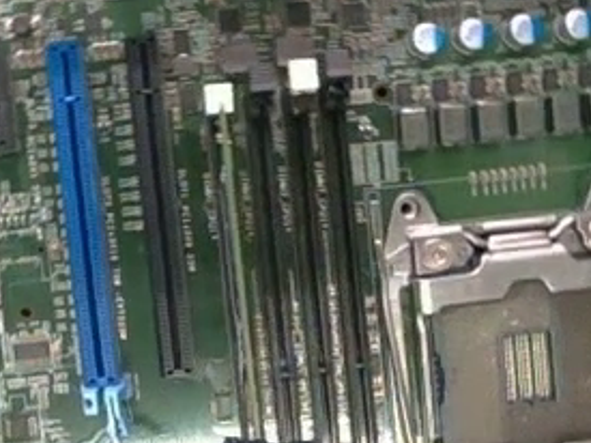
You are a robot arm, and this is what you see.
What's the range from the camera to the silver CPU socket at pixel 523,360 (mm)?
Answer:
240 mm
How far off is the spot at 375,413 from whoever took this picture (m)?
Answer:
0.237 m
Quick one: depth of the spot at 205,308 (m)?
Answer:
0.232 m
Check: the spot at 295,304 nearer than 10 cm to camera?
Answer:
nope
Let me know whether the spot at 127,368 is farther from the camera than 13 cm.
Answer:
yep
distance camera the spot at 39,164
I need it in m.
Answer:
0.225 m
